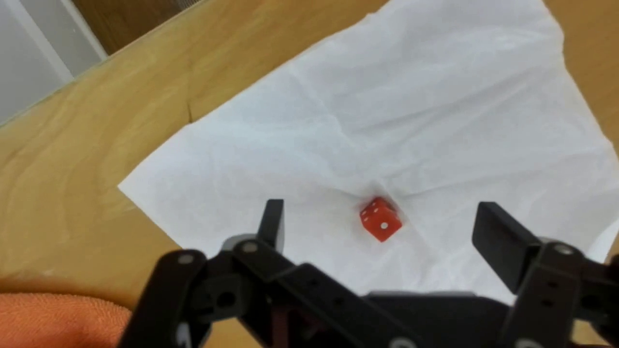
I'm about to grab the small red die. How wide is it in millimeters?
18 mm
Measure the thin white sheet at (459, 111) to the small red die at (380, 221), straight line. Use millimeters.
67 mm
